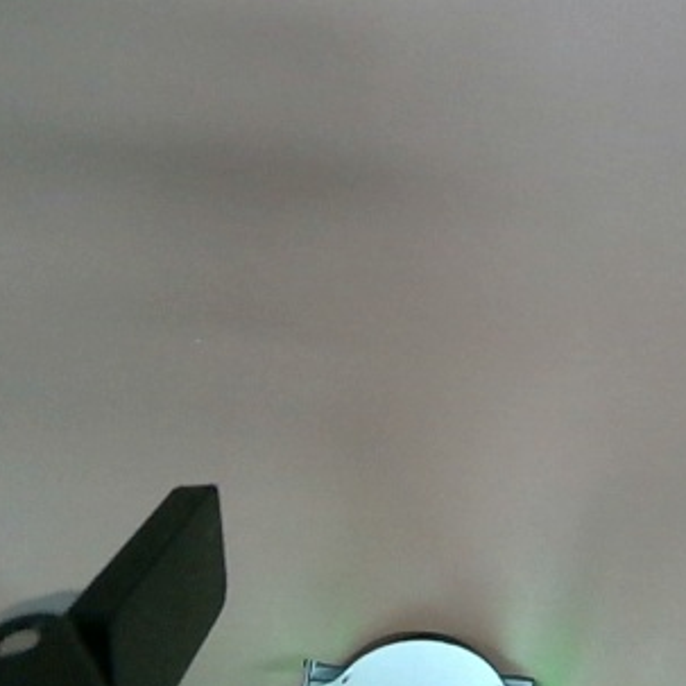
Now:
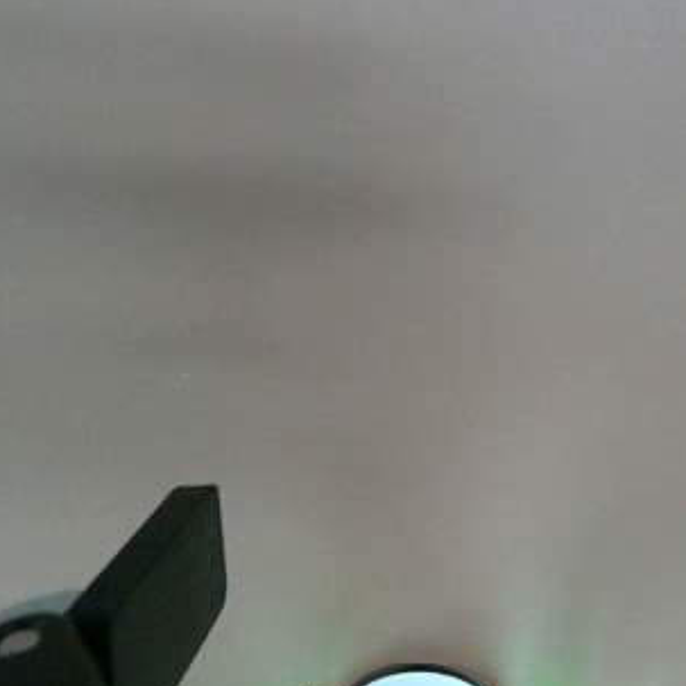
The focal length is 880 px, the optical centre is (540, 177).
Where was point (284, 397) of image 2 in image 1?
[296, 365]
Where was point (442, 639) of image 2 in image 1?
[446, 608]
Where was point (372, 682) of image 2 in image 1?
[376, 649]
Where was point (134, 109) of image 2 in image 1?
[153, 71]
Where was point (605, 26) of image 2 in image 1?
[632, 0]
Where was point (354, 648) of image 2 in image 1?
[359, 616]
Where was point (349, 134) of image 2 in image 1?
[370, 103]
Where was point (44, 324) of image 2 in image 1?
[56, 286]
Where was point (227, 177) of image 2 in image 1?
[245, 143]
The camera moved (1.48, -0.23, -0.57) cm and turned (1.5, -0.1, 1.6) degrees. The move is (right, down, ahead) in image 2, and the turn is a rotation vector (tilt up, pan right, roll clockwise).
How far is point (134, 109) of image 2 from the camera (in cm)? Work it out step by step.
Match in image 1: (153, 71)
Lens distortion: small
With the camera's turn undone = (153, 71) rotated by (-1.5, 0.1, -1.6) degrees = (153, 105)
Parallax in x = 153 - 134 = 19 px
Pixels from centre = 153 - 540 = -387 px
Depth = (focal length * move right - pixels from centre * move ahead) / parallax = (880 * 1.48 - (-387) * (-0.57)) / 19 = (1302.4 - 220.59) / 19 = 1081.81 / 19 = 56.9 cm
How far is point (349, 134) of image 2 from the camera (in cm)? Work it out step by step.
Match in image 1: (370, 103)
Lens distortion: small
With the camera's turn undone = (370, 103) rotated by (-1.5, 0.1, -1.6) degrees = (370, 131)
Parallax in x = 370 - 349 = 21 px
Pixels from centre = 370 - 540 = -170 px
Depth = (focal length * move right - pixels from centre * move ahead) / parallax = (880 * 1.48 - (-170) * (-0.57)) / 21 = (1302.4 - 96.9) / 21 = 1205.5 / 21 = 57.4 cm
